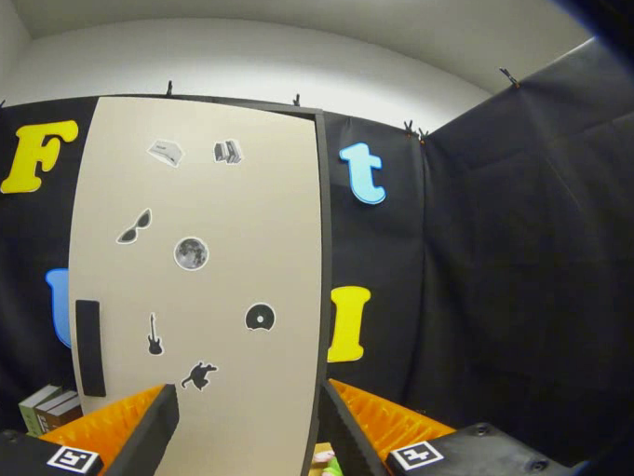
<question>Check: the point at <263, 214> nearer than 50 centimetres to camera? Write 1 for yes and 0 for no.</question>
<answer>1</answer>
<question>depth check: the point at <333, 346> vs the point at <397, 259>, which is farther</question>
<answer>the point at <397, 259></answer>
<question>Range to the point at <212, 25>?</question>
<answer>94 centimetres</answer>
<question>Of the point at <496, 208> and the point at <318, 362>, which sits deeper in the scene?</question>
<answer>the point at <496, 208></answer>
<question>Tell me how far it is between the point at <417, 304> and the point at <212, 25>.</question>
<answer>159 centimetres</answer>
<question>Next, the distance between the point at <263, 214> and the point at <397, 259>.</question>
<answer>84 centimetres</answer>
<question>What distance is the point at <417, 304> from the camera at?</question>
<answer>116 centimetres</answer>
